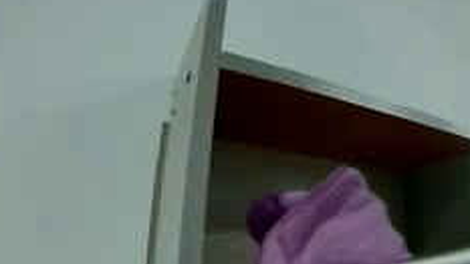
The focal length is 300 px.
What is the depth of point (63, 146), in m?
0.246
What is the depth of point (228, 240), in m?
0.275
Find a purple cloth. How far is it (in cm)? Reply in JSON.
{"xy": [331, 230], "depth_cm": 14.6}
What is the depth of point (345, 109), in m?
0.213
